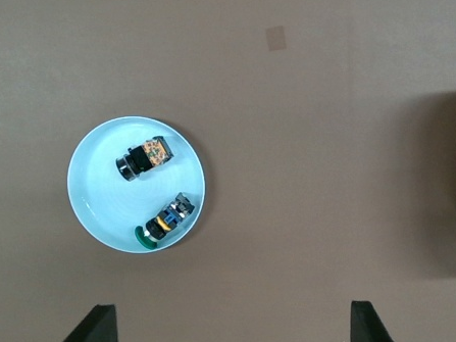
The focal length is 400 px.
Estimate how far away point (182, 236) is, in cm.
53.1
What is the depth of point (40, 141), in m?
0.546
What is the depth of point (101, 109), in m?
0.538
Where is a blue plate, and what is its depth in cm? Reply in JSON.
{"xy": [111, 204], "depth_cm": 55.2}
